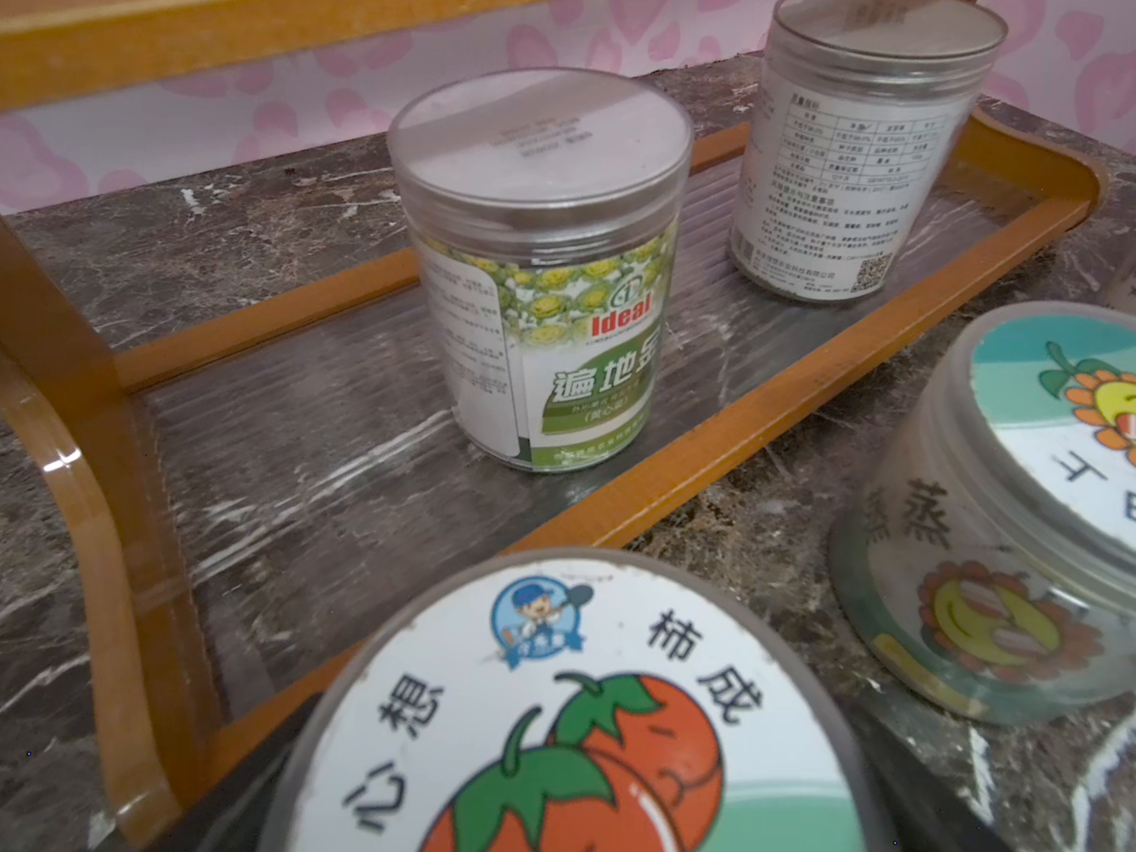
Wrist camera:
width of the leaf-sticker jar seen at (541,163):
2.9 inches
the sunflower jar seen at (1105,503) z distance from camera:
4.3 inches
